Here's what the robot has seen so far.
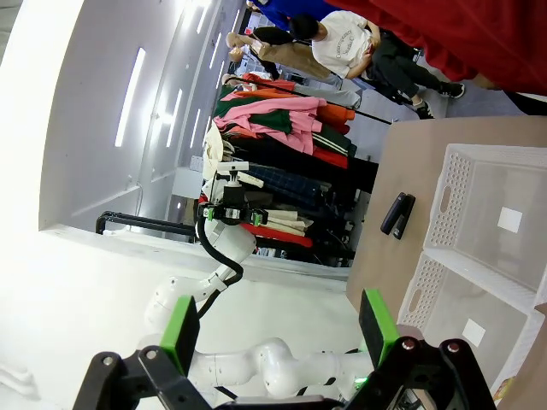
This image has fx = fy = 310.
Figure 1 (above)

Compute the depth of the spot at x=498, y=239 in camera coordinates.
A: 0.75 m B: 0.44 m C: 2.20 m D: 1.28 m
B
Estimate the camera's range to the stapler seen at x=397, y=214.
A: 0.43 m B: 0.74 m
B
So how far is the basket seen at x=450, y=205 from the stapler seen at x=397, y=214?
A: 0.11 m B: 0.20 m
B
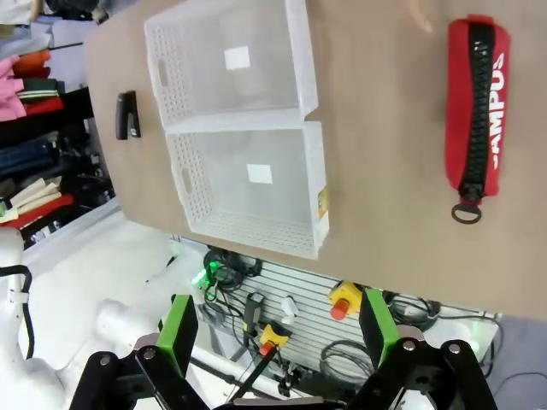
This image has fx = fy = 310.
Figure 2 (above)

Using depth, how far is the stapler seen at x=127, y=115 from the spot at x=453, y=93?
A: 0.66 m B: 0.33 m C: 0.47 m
A
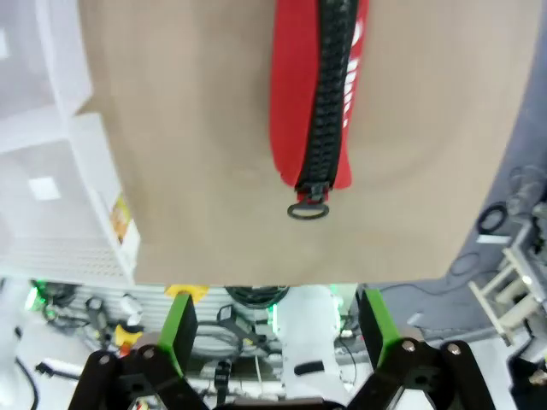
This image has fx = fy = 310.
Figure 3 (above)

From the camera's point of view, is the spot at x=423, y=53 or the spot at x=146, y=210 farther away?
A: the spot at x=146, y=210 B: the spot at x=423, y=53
A
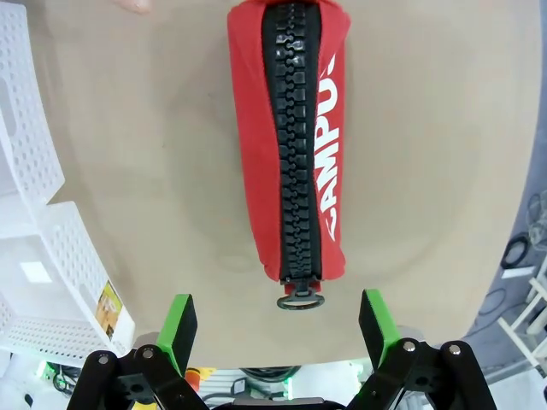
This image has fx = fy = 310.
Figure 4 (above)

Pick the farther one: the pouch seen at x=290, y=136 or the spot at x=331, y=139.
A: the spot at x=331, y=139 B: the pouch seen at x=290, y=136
A
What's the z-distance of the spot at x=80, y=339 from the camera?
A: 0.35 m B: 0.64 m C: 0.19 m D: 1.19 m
A
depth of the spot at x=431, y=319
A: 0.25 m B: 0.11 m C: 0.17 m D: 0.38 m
D
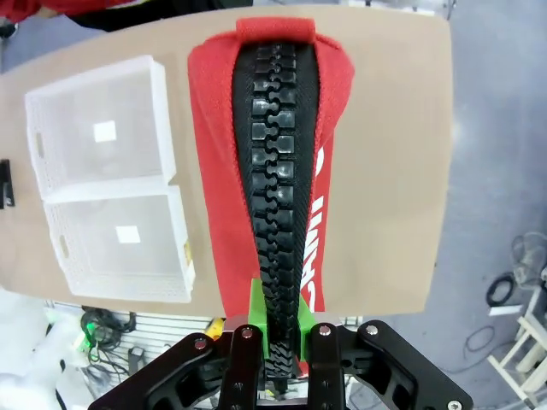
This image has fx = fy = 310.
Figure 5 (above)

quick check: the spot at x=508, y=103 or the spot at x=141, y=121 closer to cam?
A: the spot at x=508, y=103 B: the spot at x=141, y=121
B
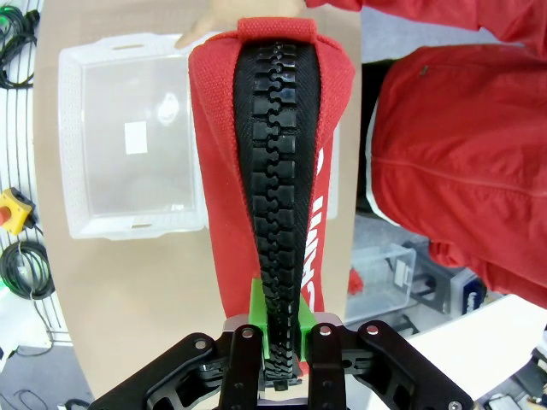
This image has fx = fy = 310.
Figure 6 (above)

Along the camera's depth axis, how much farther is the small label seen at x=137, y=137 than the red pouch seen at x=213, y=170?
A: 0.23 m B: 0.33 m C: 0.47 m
B
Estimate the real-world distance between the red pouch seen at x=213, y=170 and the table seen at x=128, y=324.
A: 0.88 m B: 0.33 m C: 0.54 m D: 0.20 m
C
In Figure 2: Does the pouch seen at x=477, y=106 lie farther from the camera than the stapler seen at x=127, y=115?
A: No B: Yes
A
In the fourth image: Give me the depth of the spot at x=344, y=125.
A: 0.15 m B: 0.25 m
B
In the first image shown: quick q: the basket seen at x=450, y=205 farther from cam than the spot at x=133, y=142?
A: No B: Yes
A
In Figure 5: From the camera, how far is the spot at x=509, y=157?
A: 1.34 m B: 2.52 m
A
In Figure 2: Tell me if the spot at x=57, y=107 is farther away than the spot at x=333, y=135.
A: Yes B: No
A
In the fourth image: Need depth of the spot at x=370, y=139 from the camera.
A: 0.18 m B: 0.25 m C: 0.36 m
B
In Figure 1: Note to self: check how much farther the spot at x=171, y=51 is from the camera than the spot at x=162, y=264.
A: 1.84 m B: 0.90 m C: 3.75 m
A
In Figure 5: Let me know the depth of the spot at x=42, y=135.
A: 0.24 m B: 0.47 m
B
